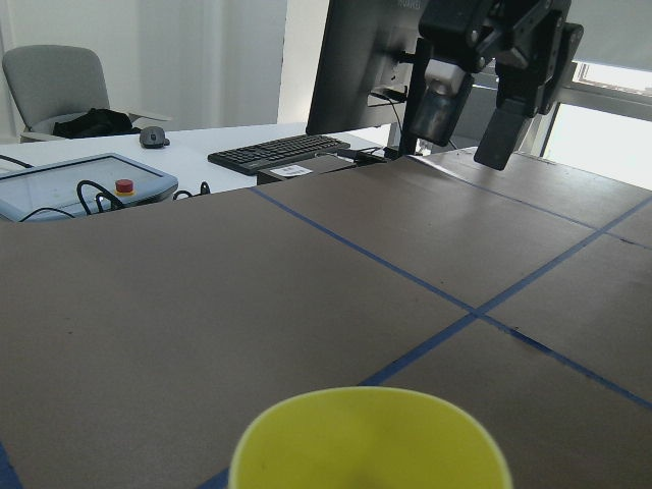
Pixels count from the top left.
Operator: If you measured from the camera, would the point at (529, 65) or the point at (6, 119) be closer? Answer in a sentence.
Robot: I'd say the point at (529, 65).
Operator: If I'm looking through this camera, how far away is the point at (554, 464) in meters? Tell me briefly.
Robot: Maybe 0.325 m.
Operator: Where along the depth axis is the point at (362, 453), counting from the camera in meters? Answer in a sentence.
Robot: Its depth is about 0.173 m.
Operator: I'm trying to figure out how much farther back the point at (55, 80) is than the point at (404, 44). Any idea in meters? Tell me briefly.
Robot: 0.669 m more distance.
Operator: Length of the straight line joining the point at (6, 119) and the point at (554, 464) in meters? Tell me briefly.
Robot: approx 2.483 m
Operator: Let me know the depth of the point at (240, 325). In meters, please. Tell me briefly.
Robot: Approximately 0.420 m.
